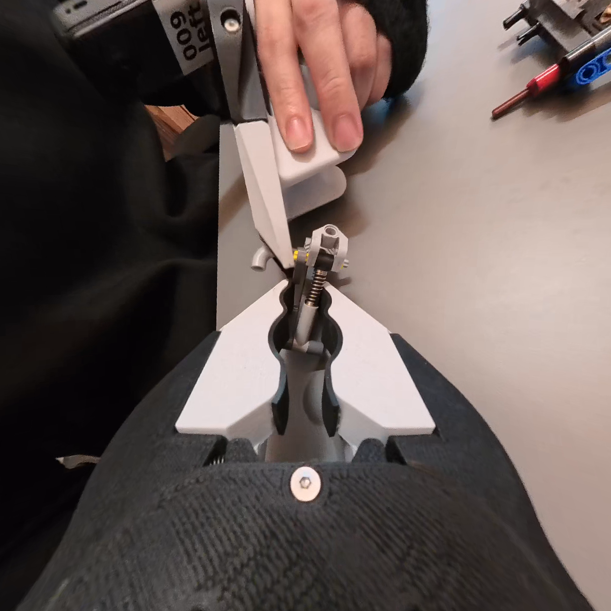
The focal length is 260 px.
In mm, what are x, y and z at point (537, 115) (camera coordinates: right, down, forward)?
(115, -95, 128)

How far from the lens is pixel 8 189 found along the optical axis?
16.8 cm

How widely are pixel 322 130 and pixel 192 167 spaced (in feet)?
0.740

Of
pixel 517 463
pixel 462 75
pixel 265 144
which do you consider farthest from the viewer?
pixel 462 75

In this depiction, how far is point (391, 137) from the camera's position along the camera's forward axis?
0.562 feet

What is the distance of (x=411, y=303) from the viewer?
0.434 feet

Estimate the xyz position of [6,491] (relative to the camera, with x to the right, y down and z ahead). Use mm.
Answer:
(-195, 122, 168)

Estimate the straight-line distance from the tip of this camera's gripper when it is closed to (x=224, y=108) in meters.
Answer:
0.275

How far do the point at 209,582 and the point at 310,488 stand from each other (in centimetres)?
2.1

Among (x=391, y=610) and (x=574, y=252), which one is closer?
(x=391, y=610)

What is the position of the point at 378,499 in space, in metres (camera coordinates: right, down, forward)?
(0.014, 0.036, 0.048)

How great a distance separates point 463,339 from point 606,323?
1.79 inches

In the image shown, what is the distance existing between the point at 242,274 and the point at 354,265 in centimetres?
9.6

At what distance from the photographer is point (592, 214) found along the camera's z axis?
0.105m

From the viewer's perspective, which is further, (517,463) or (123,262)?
(123,262)

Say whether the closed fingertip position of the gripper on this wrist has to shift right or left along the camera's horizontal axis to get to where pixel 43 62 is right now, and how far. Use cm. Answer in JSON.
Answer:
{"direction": "left", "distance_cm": 18.5}

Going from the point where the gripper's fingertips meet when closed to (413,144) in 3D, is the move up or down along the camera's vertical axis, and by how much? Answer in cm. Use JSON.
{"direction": "up", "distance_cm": 8.6}

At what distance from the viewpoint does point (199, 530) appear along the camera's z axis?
44 millimetres

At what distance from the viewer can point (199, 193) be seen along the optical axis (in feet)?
0.886

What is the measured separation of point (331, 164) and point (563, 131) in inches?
4.26

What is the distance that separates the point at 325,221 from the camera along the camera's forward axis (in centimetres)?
18.0

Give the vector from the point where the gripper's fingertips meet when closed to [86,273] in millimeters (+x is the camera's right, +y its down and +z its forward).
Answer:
(-170, -10, 46)

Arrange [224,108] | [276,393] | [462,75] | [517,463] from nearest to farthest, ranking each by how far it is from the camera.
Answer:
[276,393], [517,463], [462,75], [224,108]

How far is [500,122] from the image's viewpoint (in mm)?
136

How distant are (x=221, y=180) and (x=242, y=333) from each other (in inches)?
9.21

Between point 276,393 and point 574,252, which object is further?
point 574,252

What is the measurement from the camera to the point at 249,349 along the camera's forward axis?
8.6 centimetres
